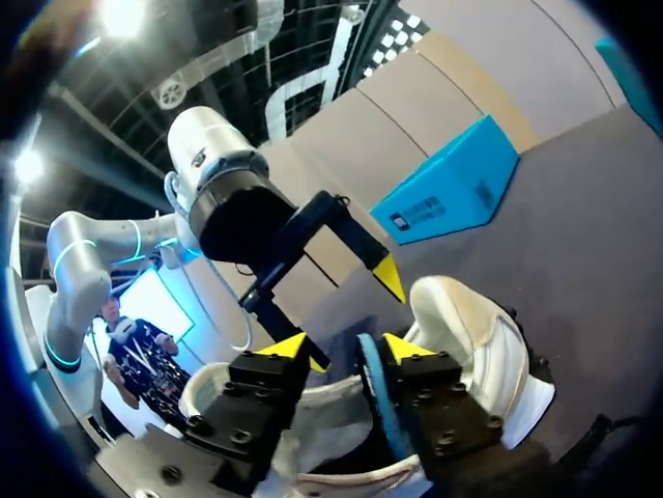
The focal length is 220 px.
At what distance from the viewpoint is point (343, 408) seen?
0.116 metres

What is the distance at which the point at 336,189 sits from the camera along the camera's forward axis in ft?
5.977

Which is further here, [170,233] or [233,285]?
[233,285]

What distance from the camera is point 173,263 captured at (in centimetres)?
51.4

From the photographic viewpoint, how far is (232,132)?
0.199m

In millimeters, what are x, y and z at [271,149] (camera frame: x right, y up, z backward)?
(-643, 909, -1653)

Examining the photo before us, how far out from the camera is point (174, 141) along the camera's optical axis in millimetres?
193

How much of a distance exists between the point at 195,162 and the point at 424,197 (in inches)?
16.04

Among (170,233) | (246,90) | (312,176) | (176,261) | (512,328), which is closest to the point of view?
(512,328)

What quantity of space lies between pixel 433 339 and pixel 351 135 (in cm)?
197.4

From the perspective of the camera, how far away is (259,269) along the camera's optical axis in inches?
7.29

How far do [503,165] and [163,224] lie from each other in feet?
2.920

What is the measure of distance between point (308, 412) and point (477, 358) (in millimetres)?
103

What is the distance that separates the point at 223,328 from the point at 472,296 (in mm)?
1983

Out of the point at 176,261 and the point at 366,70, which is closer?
the point at 176,261

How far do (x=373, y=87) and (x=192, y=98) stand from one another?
379.3 cm

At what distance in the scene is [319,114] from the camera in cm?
170.5

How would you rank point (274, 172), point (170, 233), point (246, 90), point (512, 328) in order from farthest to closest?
1. point (246, 90)
2. point (274, 172)
3. point (170, 233)
4. point (512, 328)

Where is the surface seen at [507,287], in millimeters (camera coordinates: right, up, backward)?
(180, -37, -194)

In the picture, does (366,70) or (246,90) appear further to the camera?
(366,70)

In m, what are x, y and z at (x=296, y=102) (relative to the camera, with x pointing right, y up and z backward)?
(-1.279, 3.948, -4.529)

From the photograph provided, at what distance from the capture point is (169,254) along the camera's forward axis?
500 millimetres

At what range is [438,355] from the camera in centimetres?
8.6
